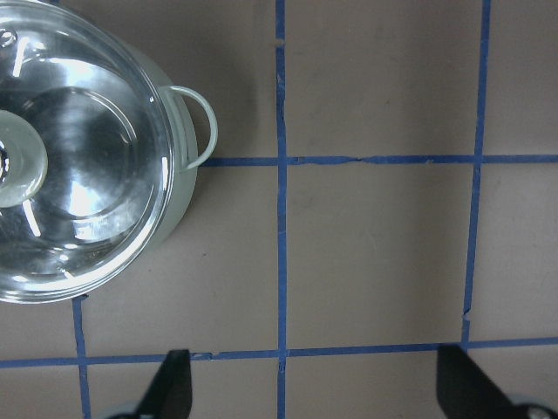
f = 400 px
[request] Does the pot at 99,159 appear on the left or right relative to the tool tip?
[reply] left
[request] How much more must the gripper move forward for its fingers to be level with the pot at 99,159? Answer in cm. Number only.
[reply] 27
